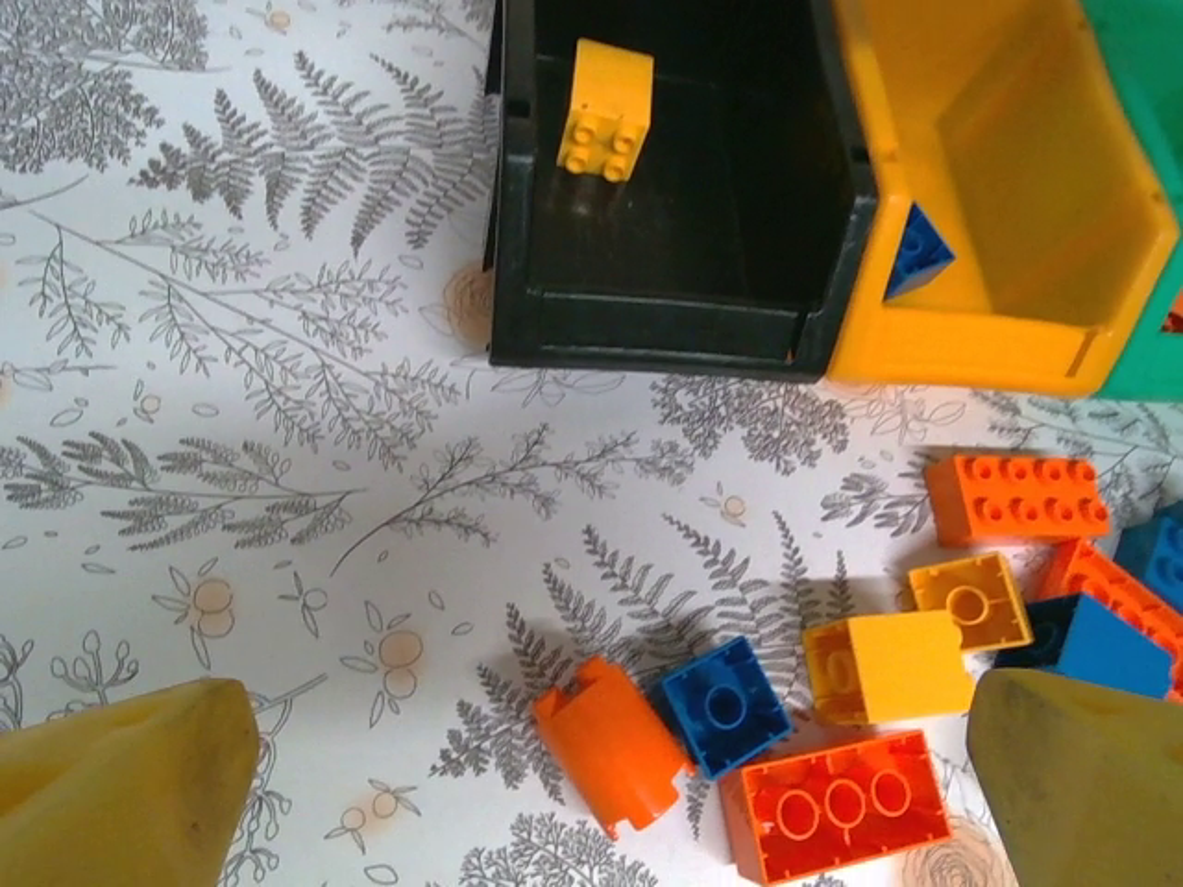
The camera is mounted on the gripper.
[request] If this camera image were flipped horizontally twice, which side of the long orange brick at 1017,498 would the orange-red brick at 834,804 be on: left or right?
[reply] left
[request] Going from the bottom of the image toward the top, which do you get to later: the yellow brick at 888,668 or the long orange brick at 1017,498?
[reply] the long orange brick
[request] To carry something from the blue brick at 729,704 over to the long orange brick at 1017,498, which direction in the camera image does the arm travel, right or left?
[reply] right
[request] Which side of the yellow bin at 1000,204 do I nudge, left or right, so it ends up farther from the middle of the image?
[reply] left
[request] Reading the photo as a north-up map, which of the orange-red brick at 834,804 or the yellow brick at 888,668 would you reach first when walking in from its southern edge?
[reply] the orange-red brick
